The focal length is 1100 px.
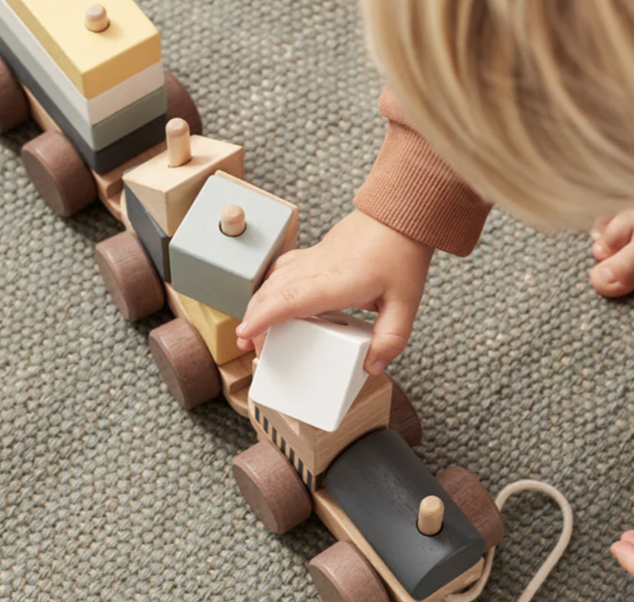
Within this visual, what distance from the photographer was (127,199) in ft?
2.58

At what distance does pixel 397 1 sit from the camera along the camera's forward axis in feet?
1.34

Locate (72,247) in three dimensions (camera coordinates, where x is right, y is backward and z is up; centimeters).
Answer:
(-19, -86, 4)

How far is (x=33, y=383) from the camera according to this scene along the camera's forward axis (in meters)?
0.81

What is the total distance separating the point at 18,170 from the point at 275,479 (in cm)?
35

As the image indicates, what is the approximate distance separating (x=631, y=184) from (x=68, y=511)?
503 millimetres

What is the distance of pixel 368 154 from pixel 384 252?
23cm

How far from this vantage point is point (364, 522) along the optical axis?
70cm

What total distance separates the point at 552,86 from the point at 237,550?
1.57 ft

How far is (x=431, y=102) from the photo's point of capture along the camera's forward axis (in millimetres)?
425

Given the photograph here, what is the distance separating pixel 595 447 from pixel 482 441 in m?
0.08

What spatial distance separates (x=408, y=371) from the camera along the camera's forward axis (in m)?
0.83

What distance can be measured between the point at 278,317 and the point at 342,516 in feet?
0.50

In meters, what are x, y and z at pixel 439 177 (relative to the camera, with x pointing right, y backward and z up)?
(0.07, -0.67, 0.08)

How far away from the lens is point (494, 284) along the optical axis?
0.86m

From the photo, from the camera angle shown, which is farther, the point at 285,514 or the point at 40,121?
the point at 40,121

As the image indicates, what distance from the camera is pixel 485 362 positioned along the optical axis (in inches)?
33.0

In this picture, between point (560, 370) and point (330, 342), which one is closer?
point (330, 342)

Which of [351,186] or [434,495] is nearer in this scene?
[434,495]

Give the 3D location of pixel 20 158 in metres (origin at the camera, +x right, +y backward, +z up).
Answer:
(-0.24, -0.89, 0.12)

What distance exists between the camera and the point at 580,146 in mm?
407
